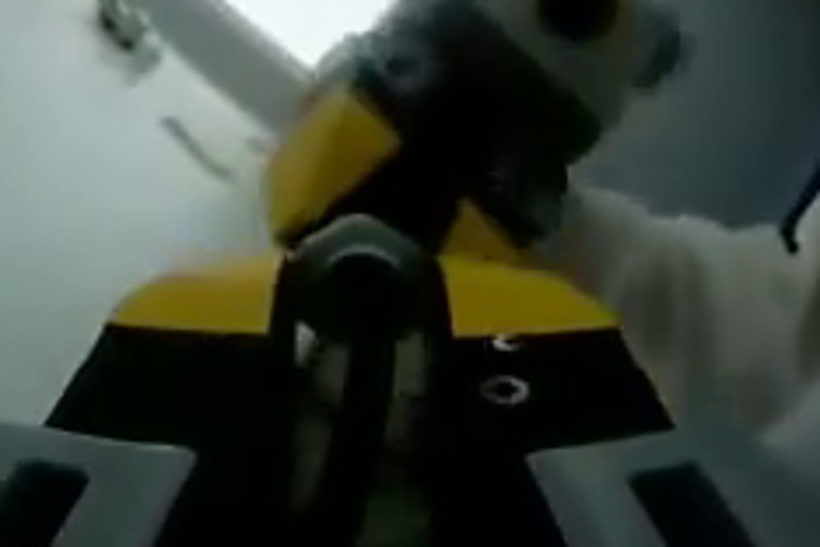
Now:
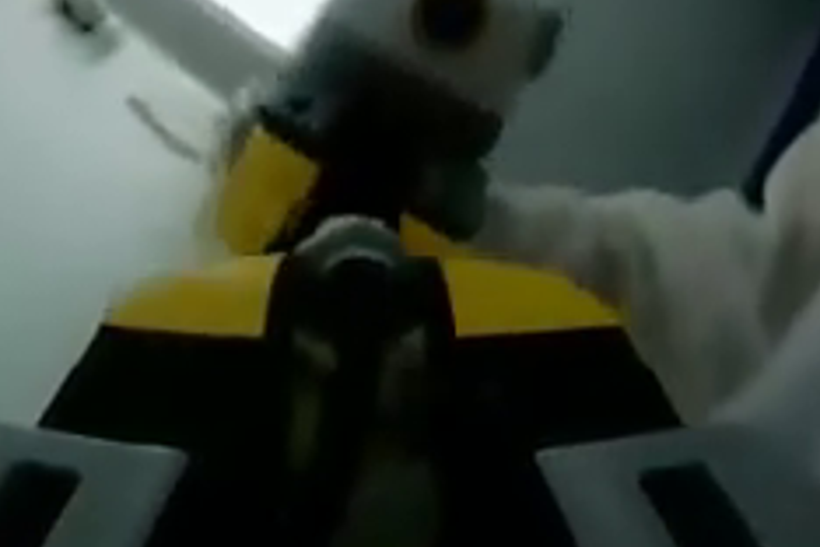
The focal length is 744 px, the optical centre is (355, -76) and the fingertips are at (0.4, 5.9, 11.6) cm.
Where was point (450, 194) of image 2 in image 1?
[518, 195]
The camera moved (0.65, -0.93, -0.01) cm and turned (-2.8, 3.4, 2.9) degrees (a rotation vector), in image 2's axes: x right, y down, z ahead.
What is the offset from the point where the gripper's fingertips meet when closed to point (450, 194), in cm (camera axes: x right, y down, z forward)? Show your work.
Same point in image 1: (518, 195)
Lens distortion: too large to triangulate
Depth ≈ 22.0 cm
Right of the camera ≈ 3.0 cm
Down from the camera ≈ 8.4 cm
From the fingertips = (right, down, depth) - fingertips = (3.0, 8.4, 22.0) - (0.4, 5.9, 11.6) = (2.6, 2.5, 10.4) cm
If I closed now, would that point be between the fingertips? no
